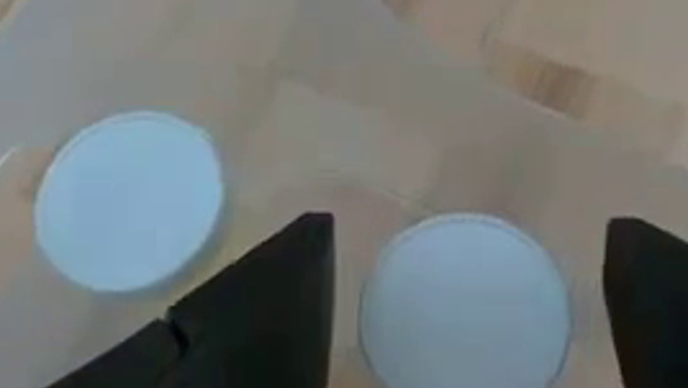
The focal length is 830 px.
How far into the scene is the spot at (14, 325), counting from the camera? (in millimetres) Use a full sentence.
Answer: The depth of the spot at (14, 325) is 170 millimetres.
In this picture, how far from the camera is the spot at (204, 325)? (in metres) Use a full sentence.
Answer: The depth of the spot at (204, 325) is 0.076 metres.
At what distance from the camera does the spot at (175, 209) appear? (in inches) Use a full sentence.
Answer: The spot at (175, 209) sits 4.3 inches from the camera.
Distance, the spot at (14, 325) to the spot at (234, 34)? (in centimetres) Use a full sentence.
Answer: The distance separating the spot at (14, 325) and the spot at (234, 34) is roughly 7.5 centimetres.
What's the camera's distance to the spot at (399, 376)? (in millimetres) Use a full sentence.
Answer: The spot at (399, 376) lies at roughly 91 millimetres from the camera.
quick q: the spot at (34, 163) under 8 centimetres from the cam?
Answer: no
